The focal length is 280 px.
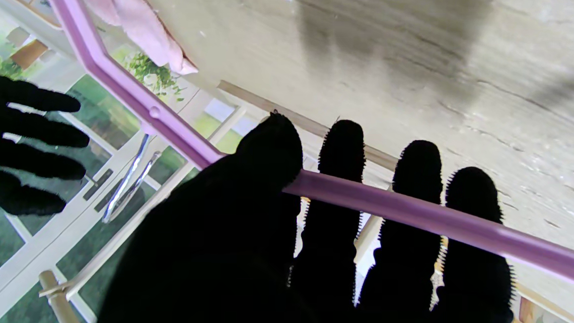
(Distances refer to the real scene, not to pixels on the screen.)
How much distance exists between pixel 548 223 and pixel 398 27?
0.613 ft

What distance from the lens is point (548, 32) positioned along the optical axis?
0.096m

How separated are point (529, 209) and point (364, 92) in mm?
147

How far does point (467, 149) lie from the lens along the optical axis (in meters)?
0.182

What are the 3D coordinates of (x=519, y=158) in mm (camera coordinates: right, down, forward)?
(137, -1, 159)

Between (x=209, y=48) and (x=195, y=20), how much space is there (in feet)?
0.118

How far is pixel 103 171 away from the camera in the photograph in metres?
0.581

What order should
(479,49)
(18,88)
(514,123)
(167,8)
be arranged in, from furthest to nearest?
(167,8)
(18,88)
(514,123)
(479,49)

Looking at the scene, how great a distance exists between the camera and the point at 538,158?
5.91 inches

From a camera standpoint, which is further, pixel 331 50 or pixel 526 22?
pixel 331 50

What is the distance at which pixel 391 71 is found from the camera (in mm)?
163

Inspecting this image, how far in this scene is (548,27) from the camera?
9.5 centimetres

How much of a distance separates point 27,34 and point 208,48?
0.599 meters

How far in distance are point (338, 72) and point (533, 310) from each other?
462 millimetres

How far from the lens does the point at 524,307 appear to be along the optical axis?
394mm

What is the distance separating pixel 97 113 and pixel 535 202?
0.776 m

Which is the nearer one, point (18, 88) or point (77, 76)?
point (18, 88)

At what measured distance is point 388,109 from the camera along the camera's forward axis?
0.649 ft

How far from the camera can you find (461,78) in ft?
0.450

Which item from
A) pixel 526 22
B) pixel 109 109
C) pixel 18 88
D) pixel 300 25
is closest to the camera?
pixel 526 22

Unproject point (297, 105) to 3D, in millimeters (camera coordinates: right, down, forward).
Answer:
(11, -58, 282)

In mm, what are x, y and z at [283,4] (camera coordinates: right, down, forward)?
(-2, -99, 170)

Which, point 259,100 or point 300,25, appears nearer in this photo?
point 300,25
